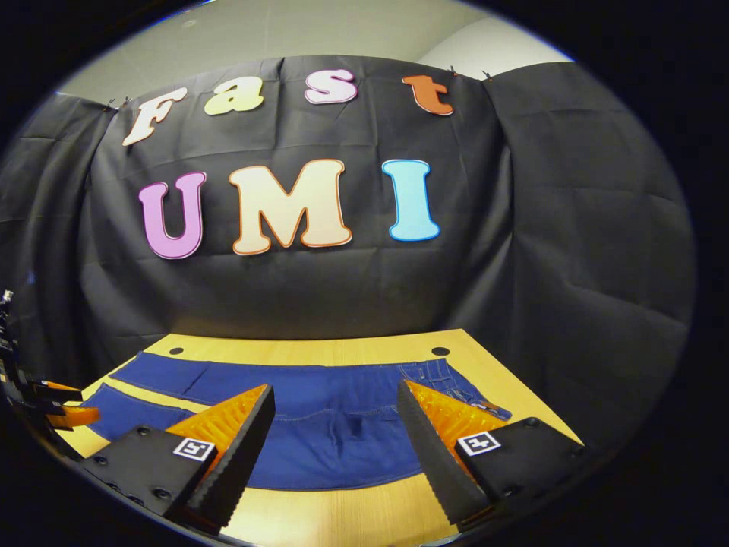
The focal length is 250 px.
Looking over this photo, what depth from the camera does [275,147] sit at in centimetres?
64.0

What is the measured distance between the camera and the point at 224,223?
2.091 ft

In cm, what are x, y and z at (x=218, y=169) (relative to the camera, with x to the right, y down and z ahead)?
(-44.6, -37.8, 59.6)

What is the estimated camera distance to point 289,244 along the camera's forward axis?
689 mm

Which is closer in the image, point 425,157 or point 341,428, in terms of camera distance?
point 341,428

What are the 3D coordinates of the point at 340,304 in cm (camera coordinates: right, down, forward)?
(-7.5, 11.1, 76.4)

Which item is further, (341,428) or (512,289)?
(512,289)

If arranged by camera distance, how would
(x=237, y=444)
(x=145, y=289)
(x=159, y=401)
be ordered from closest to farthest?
1. (x=237, y=444)
2. (x=159, y=401)
3. (x=145, y=289)

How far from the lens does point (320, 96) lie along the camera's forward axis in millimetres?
653

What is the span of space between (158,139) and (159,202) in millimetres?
308

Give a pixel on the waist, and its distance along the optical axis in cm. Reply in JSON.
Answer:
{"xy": [449, 384], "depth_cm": 46.7}

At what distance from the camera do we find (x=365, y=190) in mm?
715

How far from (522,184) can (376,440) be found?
106.3 cm

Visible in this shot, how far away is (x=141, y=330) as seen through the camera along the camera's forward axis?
57.0cm

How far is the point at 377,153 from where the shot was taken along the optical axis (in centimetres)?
70.9

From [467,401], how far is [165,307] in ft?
3.041

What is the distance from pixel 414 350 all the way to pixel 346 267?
1.141 ft

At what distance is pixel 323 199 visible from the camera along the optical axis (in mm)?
687
